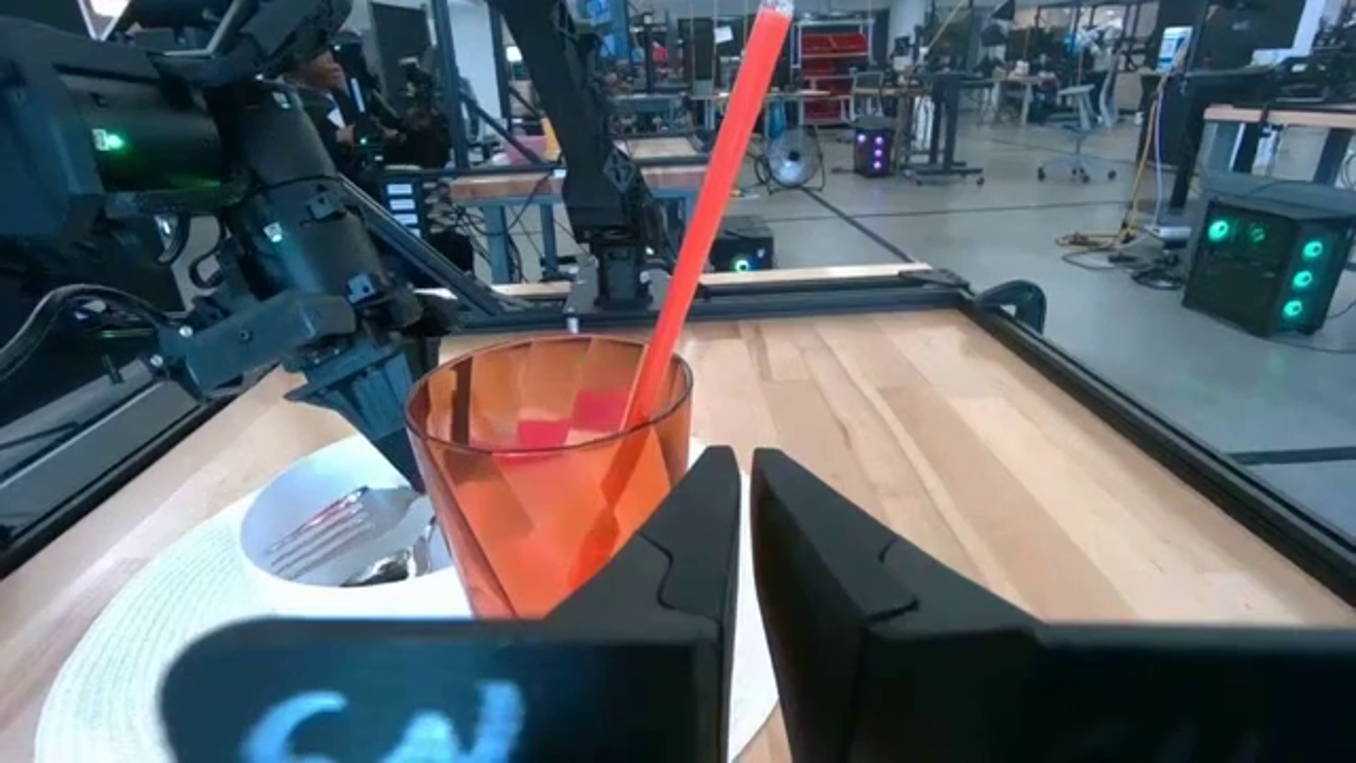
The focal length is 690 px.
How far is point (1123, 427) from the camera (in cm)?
48.4
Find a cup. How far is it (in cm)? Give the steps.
Location: (547, 484)
Edges: (435, 508), (690, 423)
Span in the image = sqrt((690 - 435)^2 + (508 - 423)^2) = 269 px
Actual span ≈ 7.4 cm
Distance = focal length * actual span / span in the image = 690 * 7.4 / 269 = 19.0 cm
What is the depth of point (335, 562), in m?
0.370
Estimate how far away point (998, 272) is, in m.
3.487
